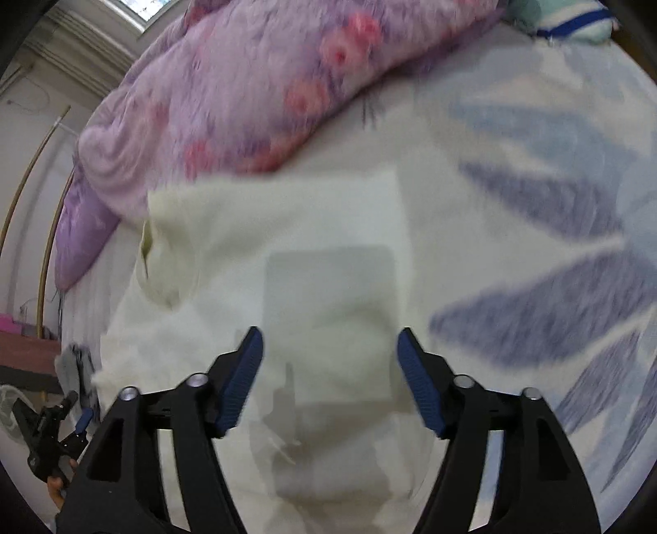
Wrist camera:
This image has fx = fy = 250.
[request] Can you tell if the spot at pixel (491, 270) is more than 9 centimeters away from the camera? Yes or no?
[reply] yes
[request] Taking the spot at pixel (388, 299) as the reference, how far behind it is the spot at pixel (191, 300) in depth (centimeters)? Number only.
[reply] 8.1
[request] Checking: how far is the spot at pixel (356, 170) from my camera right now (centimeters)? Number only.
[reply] 20.6
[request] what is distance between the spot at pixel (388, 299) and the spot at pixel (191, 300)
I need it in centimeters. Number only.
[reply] 21.0
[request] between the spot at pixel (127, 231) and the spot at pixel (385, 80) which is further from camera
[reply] spot at pixel (127, 231)
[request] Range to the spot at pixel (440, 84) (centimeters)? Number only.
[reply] 19.7
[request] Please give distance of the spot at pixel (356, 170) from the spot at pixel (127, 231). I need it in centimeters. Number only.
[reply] 46.9
